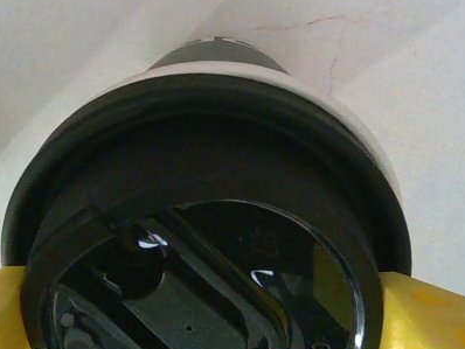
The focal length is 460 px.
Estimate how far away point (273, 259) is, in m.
0.08
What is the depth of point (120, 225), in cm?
7.6
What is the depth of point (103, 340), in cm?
8.9
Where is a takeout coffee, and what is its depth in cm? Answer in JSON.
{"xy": [213, 203], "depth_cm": 7.9}
